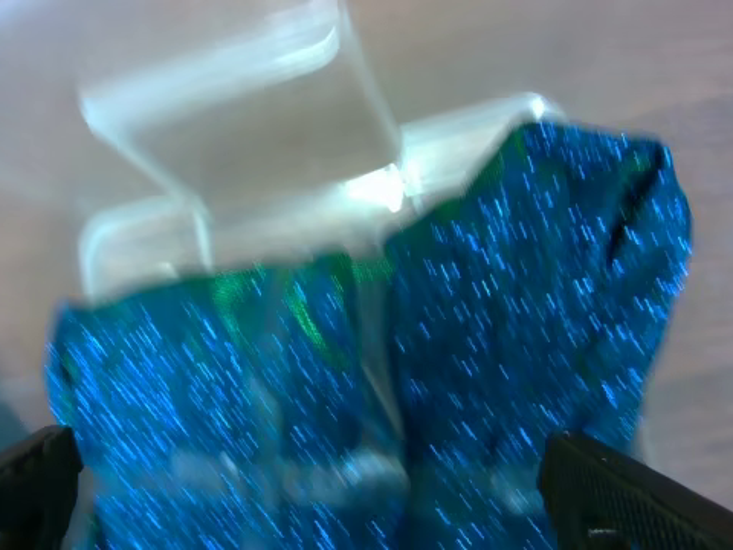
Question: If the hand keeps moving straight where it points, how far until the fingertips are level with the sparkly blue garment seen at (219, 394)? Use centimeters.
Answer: 8.1 cm

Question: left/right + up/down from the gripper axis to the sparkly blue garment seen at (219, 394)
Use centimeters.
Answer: left 3.5 cm and down 5.0 cm

